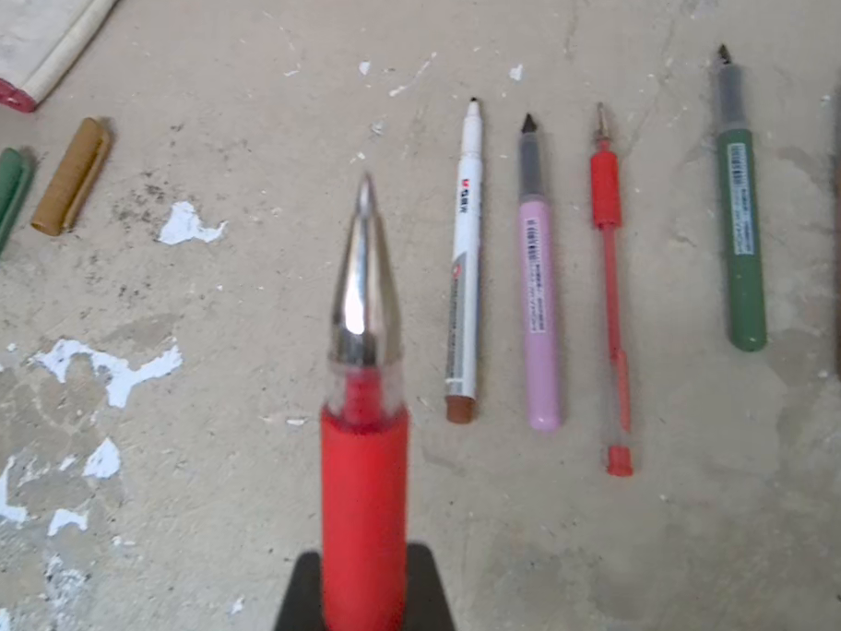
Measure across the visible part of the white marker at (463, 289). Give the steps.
Actual size ≈ 12.7 cm
Edges: (459, 423), (471, 99)
Apparent size = sqrt((471 - 459)^2 + (423 - 99)^2) = 324 px
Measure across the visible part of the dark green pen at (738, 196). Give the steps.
Actual size ≈ 11.9 cm
Edges: (728, 49), (749, 350)
Apparent size = sqrt((749 - 728)^2 + (350 - 49)^2) = 302 px
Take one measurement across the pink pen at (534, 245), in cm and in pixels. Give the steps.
Actual size ≈ 12.1 cm
Edges: (529, 114), (543, 430)
Apparent size = sqrt((543 - 529)^2 + (430 - 114)^2) = 316 px
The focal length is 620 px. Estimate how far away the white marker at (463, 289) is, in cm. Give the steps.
Depth = focal length * actual size / apparent size = 620 * 12.7 / 324 = 24.3 cm
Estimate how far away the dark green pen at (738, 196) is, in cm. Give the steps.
Depth = focal length * actual size / apparent size = 620 * 11.9 / 302 = 24.4 cm
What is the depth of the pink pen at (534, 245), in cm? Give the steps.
Depth = focal length * actual size / apparent size = 620 * 12.1 / 316 = 23.7 cm
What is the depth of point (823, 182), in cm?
23.2
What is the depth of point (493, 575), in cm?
19.9
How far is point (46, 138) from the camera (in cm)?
32.3
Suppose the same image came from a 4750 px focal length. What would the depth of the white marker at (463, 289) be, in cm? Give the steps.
Depth = focal length * actual size / apparent size = 4750 * 12.7 / 324 = 186.2 cm
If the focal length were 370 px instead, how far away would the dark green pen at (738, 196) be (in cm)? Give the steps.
Depth = focal length * actual size / apparent size = 370 * 11.9 / 302 = 14.6 cm
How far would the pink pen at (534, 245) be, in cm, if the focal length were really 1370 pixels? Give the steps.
Depth = focal length * actual size / apparent size = 1370 * 12.1 / 316 = 52.5 cm
